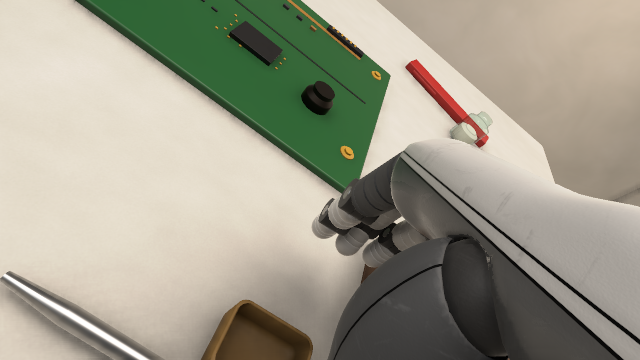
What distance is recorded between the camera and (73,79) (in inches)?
12.89

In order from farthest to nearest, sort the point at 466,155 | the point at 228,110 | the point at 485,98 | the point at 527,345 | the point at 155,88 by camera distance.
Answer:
the point at 485,98, the point at 228,110, the point at 155,88, the point at 466,155, the point at 527,345

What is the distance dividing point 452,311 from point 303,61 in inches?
19.84

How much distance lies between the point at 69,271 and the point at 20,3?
0.882 feet

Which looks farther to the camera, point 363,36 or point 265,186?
point 363,36

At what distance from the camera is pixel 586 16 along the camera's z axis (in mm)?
1573

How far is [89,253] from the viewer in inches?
10.16

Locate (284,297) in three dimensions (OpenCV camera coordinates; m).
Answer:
(-0.032, 0.105, 0.325)

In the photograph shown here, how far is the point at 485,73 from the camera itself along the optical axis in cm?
183.1

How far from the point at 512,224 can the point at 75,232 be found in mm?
281

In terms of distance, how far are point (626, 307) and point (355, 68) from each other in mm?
609

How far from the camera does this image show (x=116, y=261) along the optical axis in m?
0.265

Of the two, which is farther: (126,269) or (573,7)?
(573,7)

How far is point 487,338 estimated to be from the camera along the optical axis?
0.298 feet

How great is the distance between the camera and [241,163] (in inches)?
15.12

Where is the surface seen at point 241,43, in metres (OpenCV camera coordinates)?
(-0.103, -0.179, 0.478)

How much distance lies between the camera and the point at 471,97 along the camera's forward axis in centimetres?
95.4

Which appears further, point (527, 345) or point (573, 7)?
point (573, 7)

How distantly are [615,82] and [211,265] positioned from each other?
2.093 meters

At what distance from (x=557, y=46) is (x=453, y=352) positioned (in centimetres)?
200.9

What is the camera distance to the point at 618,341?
6.3 cm

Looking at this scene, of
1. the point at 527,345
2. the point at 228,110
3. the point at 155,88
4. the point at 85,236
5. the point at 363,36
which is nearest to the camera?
the point at 527,345

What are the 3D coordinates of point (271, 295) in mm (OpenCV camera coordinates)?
(-42, 101, 319)
